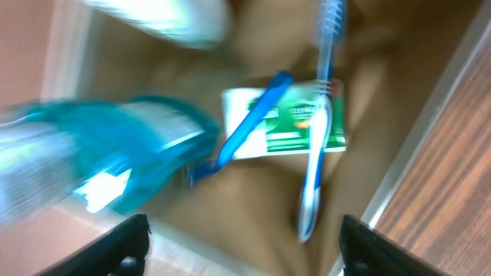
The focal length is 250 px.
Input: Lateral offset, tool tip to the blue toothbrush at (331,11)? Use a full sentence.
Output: The left/right displacement of the blue toothbrush at (331,11) relative to the tool tip is 2.4in to the right.
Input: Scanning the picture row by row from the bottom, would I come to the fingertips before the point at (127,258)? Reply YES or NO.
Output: NO.
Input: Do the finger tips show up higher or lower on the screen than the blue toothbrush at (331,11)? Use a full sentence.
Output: The finger tips are lower in the picture.
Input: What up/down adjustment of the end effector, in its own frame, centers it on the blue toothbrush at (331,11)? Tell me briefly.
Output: It's 3.0in up.
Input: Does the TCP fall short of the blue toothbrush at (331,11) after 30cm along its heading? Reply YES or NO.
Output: NO
